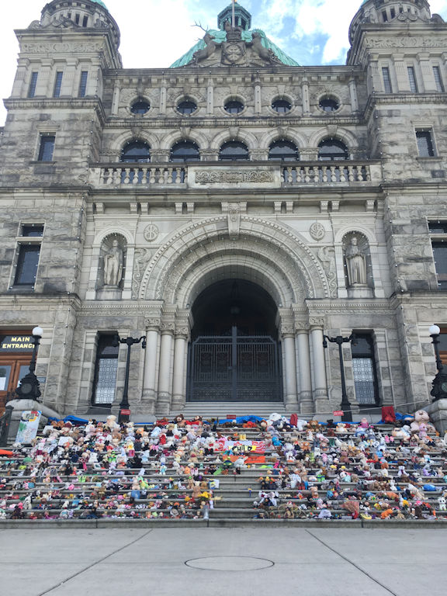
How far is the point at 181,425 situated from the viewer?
1498 cm

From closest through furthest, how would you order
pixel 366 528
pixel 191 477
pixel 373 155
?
pixel 366 528, pixel 191 477, pixel 373 155

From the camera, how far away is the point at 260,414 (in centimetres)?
1816

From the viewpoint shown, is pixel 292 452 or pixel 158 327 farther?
pixel 158 327

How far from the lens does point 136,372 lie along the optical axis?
59.4 ft

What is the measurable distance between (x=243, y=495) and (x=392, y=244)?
1300 centimetres

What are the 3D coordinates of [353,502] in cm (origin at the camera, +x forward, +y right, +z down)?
(927, 265, 417)

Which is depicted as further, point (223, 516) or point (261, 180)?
point (261, 180)

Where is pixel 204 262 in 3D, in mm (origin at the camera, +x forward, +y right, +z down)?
(20953, -876, -1627)

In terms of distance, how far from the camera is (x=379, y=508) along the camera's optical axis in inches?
373

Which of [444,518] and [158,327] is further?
[158,327]

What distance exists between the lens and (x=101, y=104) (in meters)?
22.9

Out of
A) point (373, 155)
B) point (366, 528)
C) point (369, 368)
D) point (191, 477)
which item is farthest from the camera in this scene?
point (373, 155)

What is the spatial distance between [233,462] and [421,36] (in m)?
22.9

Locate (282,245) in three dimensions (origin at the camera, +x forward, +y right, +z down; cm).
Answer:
(2005, 258, -231)

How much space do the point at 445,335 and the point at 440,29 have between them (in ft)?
51.3

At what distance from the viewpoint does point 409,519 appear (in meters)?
8.88

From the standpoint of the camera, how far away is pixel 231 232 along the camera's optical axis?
2033cm

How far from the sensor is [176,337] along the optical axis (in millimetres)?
19562

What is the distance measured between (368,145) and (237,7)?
98.5ft

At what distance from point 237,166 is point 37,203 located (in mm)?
9150

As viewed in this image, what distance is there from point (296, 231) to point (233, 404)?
8.05m

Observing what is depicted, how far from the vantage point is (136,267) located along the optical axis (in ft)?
65.4
